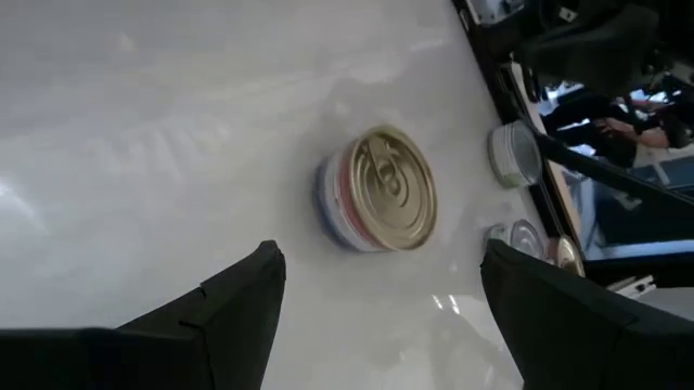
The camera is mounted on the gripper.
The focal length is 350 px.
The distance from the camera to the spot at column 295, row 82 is 256 millimeters.
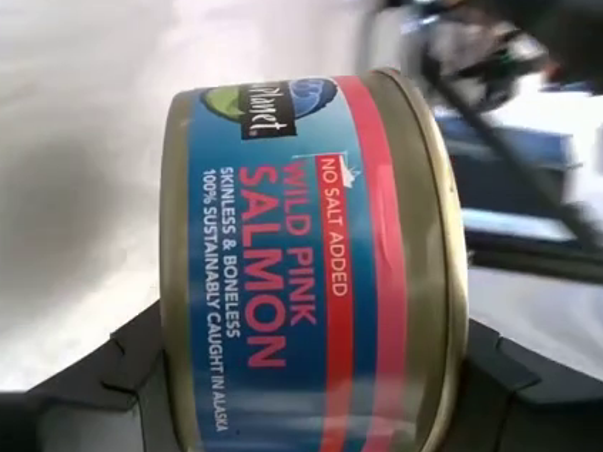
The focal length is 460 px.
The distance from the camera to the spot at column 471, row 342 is 75 millimeters.
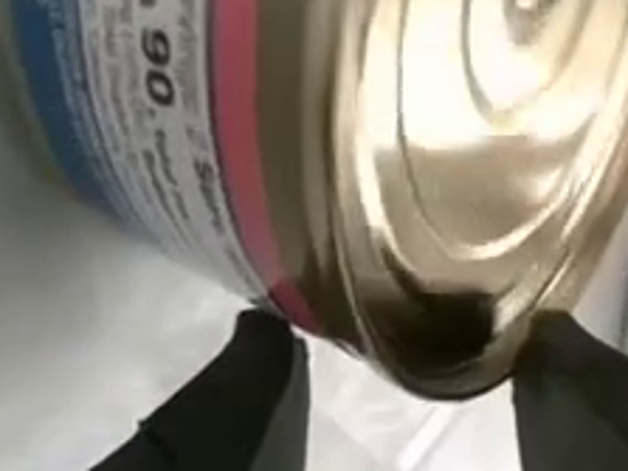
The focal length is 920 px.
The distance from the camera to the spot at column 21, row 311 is 109 millimeters.
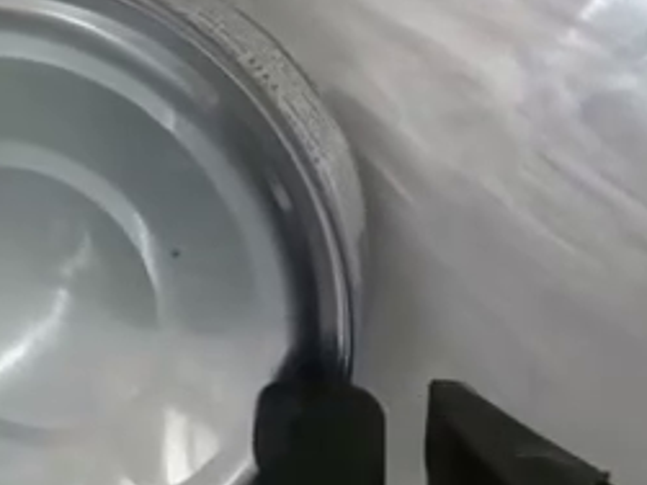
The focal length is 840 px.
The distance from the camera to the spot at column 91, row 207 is 113 millimeters.
